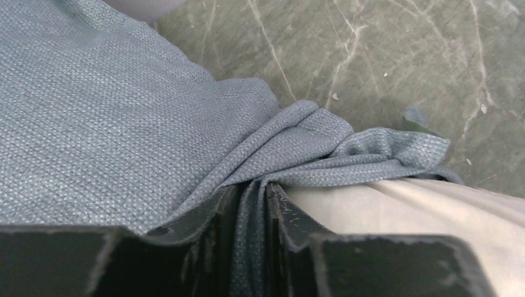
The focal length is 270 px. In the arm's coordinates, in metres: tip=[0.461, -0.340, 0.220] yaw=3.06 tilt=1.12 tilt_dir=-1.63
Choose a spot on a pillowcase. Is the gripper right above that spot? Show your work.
Pillowcase: pixel (93, 124)
Where the gripper would land: (250, 181)
Error right in the picture: about -0.084 m
Error up in the picture: about 0.027 m
Picture right, in the arm's axes = (cos(yaw), sin(yaw)) = (cos(3.06), sin(3.06)) = (-0.997, 0.082)
Picture up, in the arm's axes = (-sin(yaw), cos(yaw)) = (-0.082, -0.997)
Move = error right * picture right + error up * picture up = -0.084 * (-0.997, 0.082) + 0.027 * (-0.082, -0.997) = (0.082, -0.034) m
New position = tip + move = (0.461, -0.340) + (0.082, -0.034) = (0.543, -0.374) m
Distance to move = sqrt(0.082^2 + (-0.034)^2) = 0.089 m
Lined up (within 0.02 m)? 0.089 >= 0.02, so no
